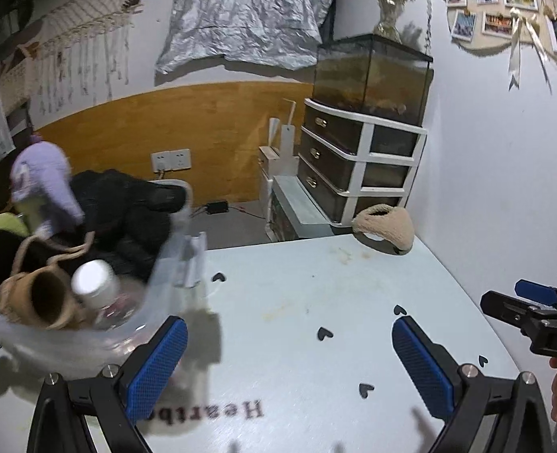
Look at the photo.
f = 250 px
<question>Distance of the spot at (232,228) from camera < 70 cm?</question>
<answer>Nope.</answer>
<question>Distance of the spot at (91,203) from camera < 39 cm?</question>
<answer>Yep.</answer>
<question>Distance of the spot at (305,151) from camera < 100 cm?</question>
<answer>Yep.</answer>
